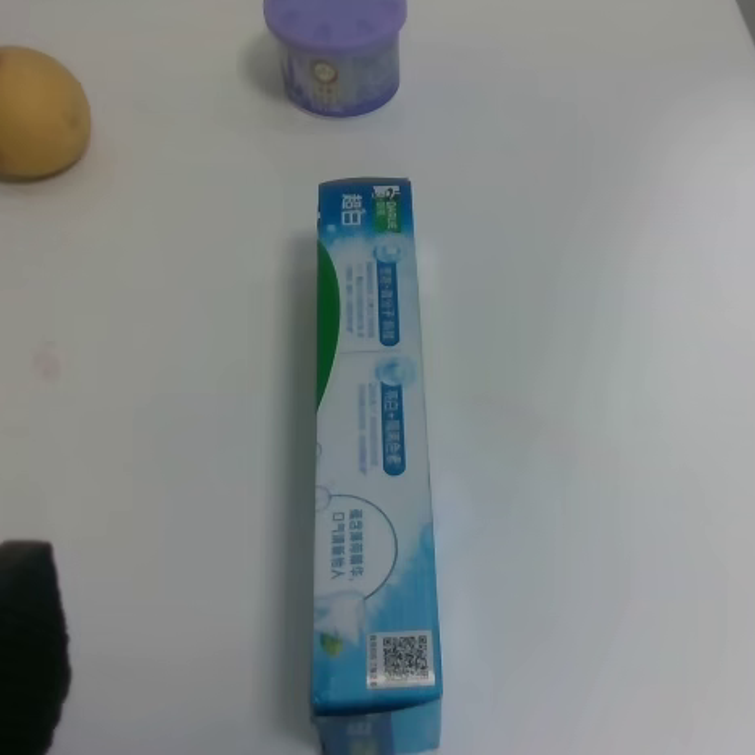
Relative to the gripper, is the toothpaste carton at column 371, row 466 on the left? yep
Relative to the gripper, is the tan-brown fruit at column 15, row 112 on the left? yep
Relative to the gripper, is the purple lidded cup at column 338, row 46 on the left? yep
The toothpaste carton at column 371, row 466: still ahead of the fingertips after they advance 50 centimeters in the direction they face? nope
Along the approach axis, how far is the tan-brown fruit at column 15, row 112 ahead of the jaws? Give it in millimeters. 375 millimeters
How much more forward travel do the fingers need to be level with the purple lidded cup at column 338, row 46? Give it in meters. 0.413 meters
